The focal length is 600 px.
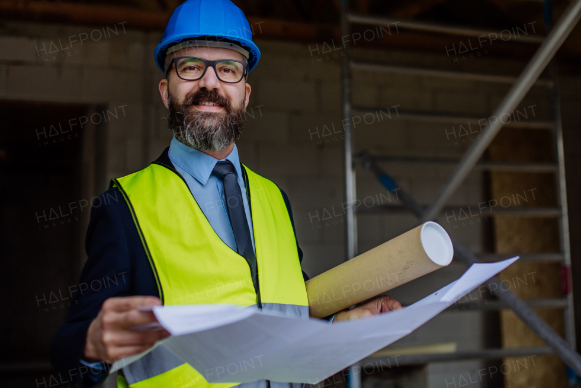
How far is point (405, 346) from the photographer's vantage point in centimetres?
448

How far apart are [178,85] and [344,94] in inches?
56.9

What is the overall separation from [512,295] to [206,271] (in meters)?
1.75

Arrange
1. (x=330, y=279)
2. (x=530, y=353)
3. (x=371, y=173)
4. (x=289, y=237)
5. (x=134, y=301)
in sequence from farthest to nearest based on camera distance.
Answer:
(x=371, y=173), (x=530, y=353), (x=289, y=237), (x=330, y=279), (x=134, y=301)

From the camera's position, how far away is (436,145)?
4.97 meters

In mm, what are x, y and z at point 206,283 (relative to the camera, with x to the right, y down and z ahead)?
(-175, 187, 1262)

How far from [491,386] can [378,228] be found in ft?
5.36

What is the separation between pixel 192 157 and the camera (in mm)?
1459

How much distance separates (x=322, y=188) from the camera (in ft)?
15.0

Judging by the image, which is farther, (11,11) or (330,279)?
(11,11)

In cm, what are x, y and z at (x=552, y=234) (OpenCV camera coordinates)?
(230, 35, 517)

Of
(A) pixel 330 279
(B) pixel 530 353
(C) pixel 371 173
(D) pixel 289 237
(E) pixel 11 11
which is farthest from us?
(C) pixel 371 173

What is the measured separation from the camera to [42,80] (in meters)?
4.12

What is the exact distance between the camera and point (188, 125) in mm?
1417

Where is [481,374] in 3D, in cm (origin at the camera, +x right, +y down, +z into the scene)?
(157, 147, 488)

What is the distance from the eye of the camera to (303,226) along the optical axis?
4523 millimetres

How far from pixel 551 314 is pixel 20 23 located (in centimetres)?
473

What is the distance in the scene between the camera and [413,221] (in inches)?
189

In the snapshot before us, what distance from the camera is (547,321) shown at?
5038mm

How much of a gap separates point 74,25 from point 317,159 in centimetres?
200

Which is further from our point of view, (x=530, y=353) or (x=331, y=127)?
(x=331, y=127)

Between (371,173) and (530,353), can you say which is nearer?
(530,353)

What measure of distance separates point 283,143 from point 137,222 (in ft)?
10.7
